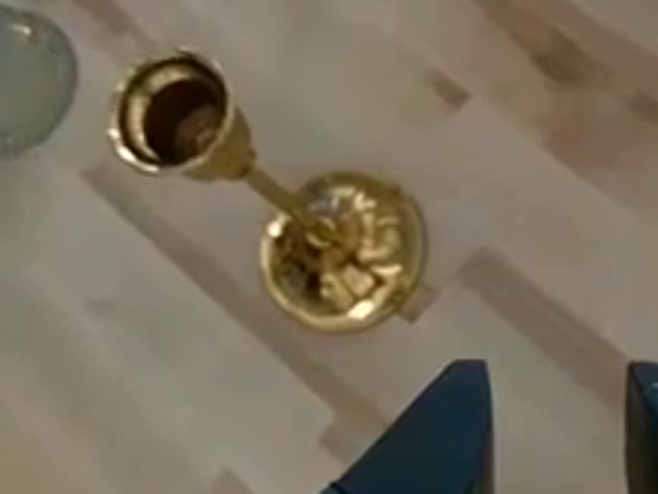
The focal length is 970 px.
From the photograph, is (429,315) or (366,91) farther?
(366,91)

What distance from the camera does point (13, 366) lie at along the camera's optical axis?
16.62 inches

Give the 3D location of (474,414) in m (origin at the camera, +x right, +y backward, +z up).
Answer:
(0.014, -0.089, -0.015)

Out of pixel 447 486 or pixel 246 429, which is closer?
pixel 447 486

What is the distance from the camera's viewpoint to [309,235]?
1.275 ft

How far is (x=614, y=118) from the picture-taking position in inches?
14.78

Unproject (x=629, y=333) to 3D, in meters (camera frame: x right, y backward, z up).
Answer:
(0.113, -0.354, -0.033)

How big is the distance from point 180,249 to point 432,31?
0.14 m

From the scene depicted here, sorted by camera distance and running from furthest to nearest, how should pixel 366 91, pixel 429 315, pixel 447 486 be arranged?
pixel 366 91 → pixel 429 315 → pixel 447 486

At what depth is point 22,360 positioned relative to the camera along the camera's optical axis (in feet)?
1.38

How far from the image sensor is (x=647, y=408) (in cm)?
9.3

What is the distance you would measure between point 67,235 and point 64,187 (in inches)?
0.85

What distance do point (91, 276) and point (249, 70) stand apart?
0.356 feet

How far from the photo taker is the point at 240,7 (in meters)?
0.43

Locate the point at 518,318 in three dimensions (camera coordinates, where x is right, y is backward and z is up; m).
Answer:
(0.074, -0.368, -0.028)

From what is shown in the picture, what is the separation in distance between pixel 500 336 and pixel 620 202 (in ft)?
0.23

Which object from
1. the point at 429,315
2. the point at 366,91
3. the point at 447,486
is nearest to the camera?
the point at 447,486

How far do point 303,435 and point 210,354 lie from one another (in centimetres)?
5.1

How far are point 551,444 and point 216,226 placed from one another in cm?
16.3

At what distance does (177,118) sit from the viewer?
250 mm

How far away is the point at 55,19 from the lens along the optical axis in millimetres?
459

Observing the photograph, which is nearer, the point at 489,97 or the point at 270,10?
the point at 489,97

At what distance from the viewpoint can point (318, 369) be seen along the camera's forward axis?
385mm
